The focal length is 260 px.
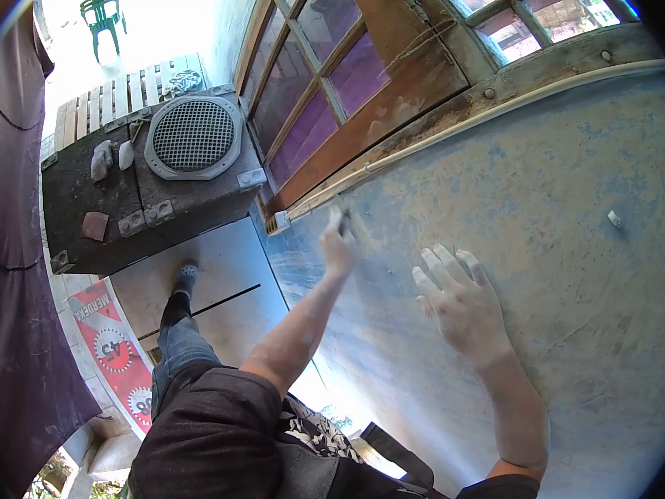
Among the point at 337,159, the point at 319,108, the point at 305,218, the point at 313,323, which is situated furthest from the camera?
the point at 305,218

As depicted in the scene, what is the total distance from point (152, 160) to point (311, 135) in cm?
50.3

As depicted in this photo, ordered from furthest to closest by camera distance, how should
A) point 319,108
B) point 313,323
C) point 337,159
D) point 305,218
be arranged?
point 305,218 > point 319,108 > point 337,159 > point 313,323

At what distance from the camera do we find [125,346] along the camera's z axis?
91.9cm

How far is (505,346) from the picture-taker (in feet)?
0.805

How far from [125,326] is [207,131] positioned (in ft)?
3.368

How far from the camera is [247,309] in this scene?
53.17 inches

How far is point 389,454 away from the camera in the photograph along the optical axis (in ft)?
0.975

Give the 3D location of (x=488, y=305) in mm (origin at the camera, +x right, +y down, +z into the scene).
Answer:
(196, 69, 273)

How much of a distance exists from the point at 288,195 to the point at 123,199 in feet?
1.784

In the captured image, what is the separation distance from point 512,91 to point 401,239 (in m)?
0.299

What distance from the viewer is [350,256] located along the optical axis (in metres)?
0.497

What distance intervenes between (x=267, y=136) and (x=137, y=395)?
1.427 m

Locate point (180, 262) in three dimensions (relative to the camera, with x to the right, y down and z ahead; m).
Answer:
(-0.767, 0.063, 1.127)

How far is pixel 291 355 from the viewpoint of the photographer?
37.5 centimetres

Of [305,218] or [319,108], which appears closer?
[319,108]

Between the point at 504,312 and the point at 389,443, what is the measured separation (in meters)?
0.274

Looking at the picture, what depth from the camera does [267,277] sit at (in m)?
1.359

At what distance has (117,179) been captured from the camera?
573 millimetres

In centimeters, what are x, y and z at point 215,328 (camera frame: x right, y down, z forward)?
(-62.0, 42.0, 121.2)

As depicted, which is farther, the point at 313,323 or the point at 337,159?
the point at 337,159

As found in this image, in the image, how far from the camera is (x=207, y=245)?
3.976 feet

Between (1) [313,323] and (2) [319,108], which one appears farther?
(2) [319,108]
